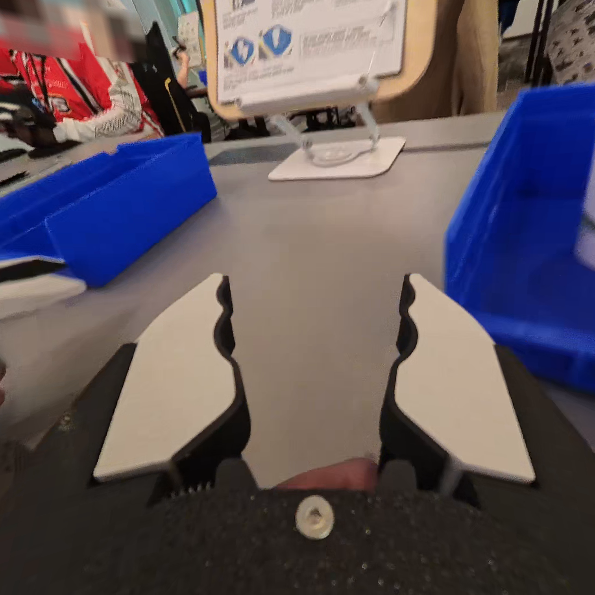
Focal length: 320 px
Need to know how much deeper pixel (438,230) is than pixel (229,393). Give it in cm.
26.5
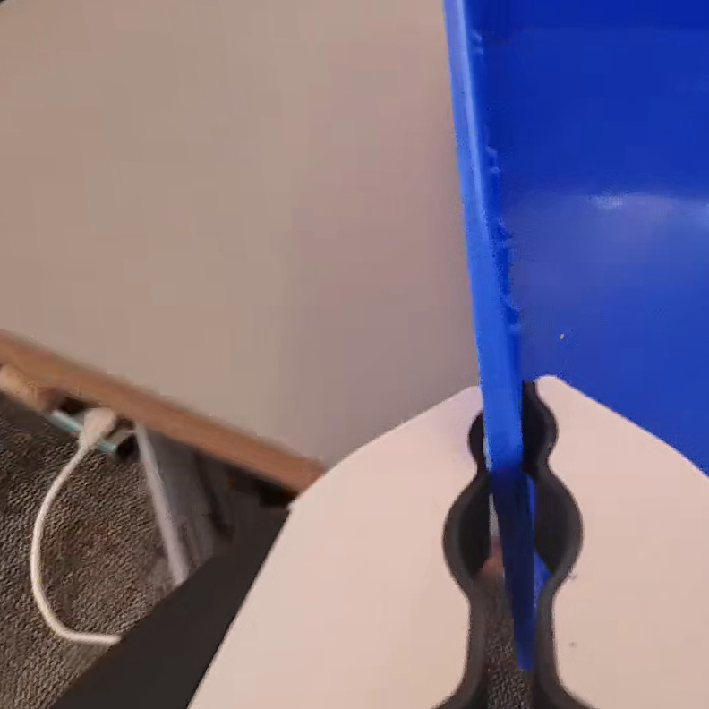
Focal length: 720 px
Need to know how much deeper pixel (61,516) is than pixel (703,430). Give it in cm.
88.3
